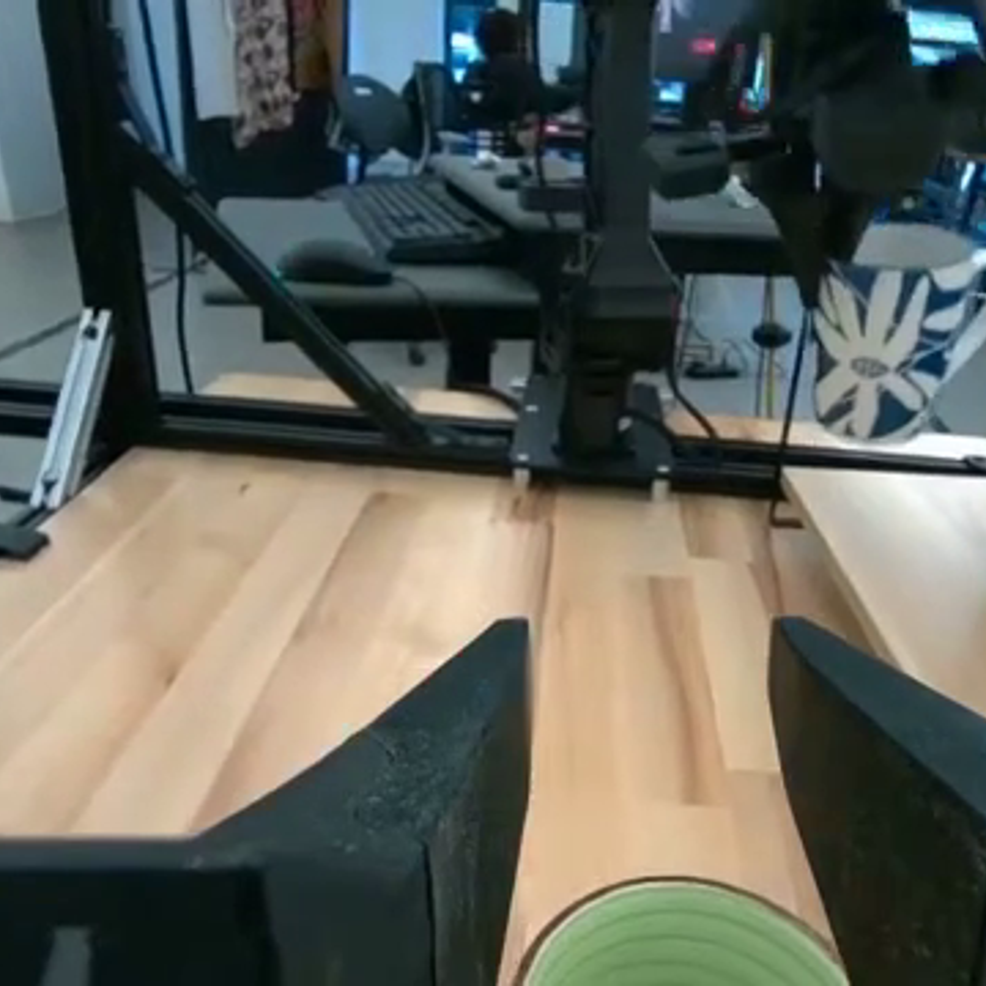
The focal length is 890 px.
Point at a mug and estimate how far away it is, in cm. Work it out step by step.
Location: (902, 330)
Opposite edges: (820, 423), (958, 236)
Size in the image = sqrt((958 - 820)^2 + (423 - 236)^2) = 232 px
Real size ≈ 12.4 cm
Distance from the camera = focal length * real size / size in the image = 890 * 12.4 / 232 = 47.6 cm
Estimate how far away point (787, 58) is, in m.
0.415
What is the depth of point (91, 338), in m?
0.651
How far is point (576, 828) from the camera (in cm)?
38.7
